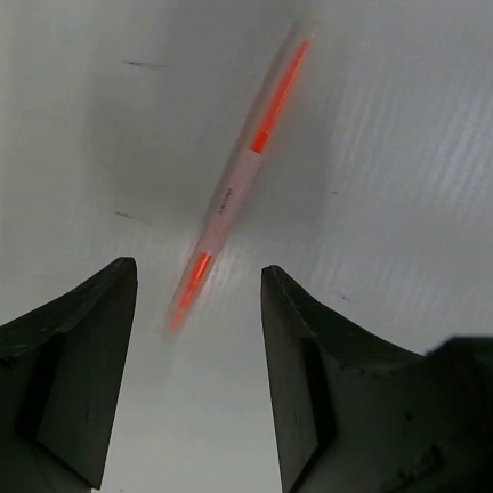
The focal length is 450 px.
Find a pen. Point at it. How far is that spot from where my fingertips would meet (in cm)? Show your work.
Where the fingertips would meet: at (196, 273), depth ~ 14.9 cm
Pen: at (241, 178), depth ~ 19.0 cm
Forward = object depth - fingertip depth = 19.0 - 14.9 = 4.1 cm
Right of the fingertips ~ 1.7 cm
Down from the fingertips ~ -3.5 cm
Total distance = sqrt(forward**2 + right**2 + down**2) = sqrt(4.1**2 + 1.7**2 + (-3.5)**2) = 5.7 cm
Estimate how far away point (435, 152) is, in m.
0.184
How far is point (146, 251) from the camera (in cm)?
20.3
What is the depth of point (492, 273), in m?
0.200
